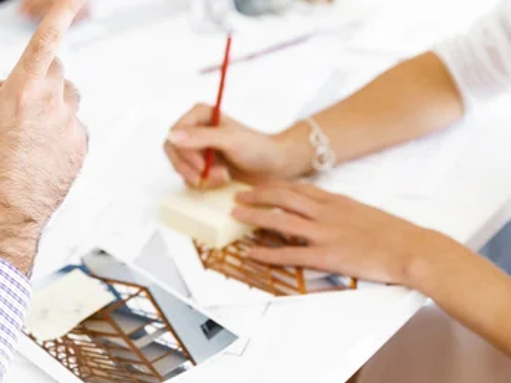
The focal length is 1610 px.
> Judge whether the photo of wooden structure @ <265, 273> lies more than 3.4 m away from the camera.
No.
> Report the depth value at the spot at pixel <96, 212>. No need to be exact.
1.5 m.
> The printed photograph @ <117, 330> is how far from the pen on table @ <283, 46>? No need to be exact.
0.5 m.
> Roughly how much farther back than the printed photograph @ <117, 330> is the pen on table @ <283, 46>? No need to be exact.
0.4 m.
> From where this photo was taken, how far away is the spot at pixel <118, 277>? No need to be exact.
1.4 m.
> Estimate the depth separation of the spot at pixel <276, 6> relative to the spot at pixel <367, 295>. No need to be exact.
0.5 m.
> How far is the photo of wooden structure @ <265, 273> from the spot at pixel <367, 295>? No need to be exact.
0.1 m.
